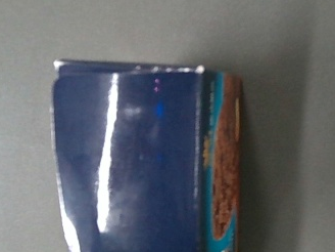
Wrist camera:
Q: Which is nearest the camera out of point (79, 25) and point (115, 101)?
A: Point (115, 101).
Q: Any idea how far the cookie box @ (151, 219) is from point (262, 129)?
A: 121 mm.
Q: Depth of the cookie box @ (151, 219) from the viewer?
A: 105 mm.
